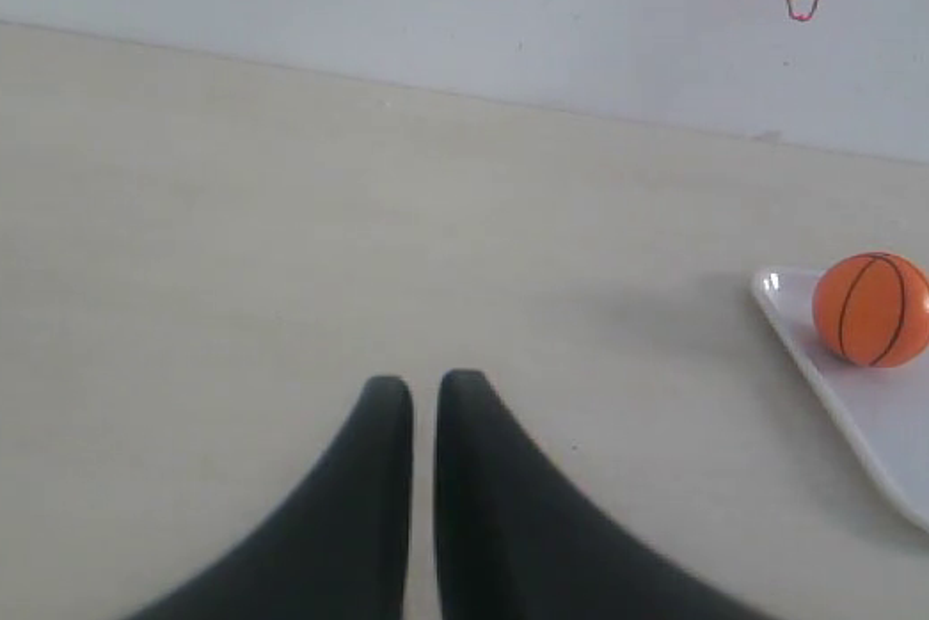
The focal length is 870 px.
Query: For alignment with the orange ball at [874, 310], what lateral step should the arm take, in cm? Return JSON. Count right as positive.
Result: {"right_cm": 22.7}
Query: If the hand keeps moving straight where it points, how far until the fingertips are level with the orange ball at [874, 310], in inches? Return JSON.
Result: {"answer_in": 12.1}
